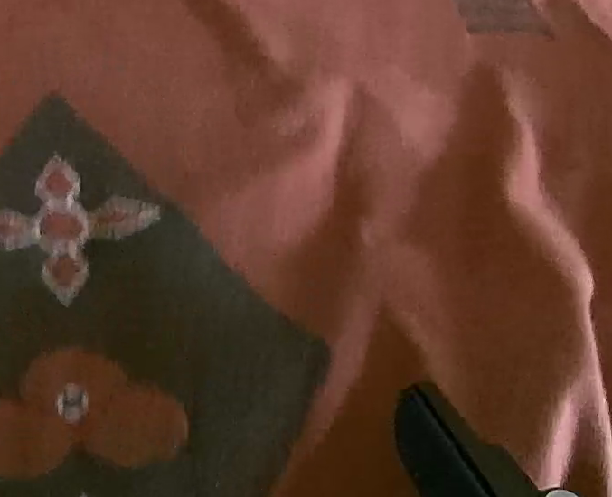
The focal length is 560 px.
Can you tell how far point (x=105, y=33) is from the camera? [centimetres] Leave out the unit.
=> 23.7
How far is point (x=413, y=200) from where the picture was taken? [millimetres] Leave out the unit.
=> 251
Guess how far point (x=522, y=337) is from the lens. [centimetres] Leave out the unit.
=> 21.3
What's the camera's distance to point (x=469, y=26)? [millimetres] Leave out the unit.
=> 319
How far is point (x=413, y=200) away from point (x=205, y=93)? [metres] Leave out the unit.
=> 0.105
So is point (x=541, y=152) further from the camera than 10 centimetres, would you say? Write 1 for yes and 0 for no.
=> 1
